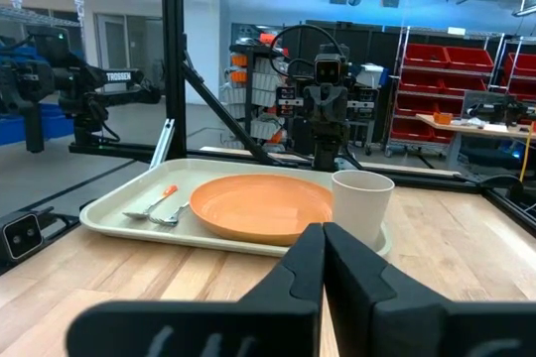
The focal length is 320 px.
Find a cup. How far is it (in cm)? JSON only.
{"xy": [365, 216], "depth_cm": 39.1}
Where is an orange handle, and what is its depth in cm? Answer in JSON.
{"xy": [172, 188], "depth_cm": 58.3}
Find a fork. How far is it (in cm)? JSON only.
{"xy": [170, 222], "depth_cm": 47.2}
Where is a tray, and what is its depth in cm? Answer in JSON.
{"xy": [187, 173], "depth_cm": 67.2}
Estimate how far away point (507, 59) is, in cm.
321.7
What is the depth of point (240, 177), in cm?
59.8
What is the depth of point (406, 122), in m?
3.574
